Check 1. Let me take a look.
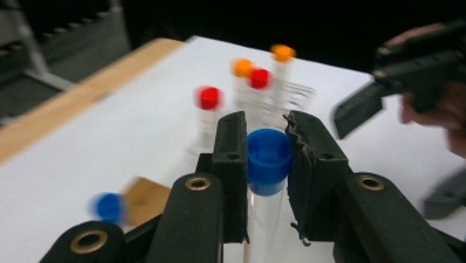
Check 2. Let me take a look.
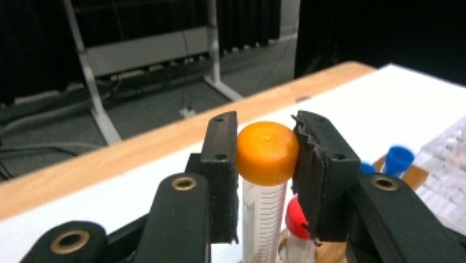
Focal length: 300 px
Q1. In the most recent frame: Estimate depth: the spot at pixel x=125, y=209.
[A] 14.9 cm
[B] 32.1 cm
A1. [B] 32.1 cm

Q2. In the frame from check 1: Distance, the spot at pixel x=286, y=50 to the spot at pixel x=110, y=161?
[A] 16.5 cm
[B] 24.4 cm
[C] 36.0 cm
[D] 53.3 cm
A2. [B] 24.4 cm

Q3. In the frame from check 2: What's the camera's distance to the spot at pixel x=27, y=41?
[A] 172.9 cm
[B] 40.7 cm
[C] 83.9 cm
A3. [A] 172.9 cm

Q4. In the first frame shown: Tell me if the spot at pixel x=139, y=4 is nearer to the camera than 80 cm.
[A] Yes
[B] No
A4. [B] No

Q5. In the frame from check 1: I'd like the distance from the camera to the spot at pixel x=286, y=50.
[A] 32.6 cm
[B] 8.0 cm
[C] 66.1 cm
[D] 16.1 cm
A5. [A] 32.6 cm

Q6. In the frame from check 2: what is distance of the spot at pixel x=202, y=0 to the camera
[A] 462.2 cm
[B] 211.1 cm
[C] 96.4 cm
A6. [B] 211.1 cm

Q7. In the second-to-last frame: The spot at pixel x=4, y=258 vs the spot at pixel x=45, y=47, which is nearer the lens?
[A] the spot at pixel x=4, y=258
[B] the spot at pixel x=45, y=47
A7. [A] the spot at pixel x=4, y=258

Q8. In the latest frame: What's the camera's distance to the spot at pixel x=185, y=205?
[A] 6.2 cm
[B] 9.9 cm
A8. [A] 6.2 cm

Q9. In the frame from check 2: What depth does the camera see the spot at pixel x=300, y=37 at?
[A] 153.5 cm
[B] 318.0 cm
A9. [A] 153.5 cm

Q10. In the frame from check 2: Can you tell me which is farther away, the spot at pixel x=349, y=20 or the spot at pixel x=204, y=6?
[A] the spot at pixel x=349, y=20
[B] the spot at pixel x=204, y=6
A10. [B] the spot at pixel x=204, y=6

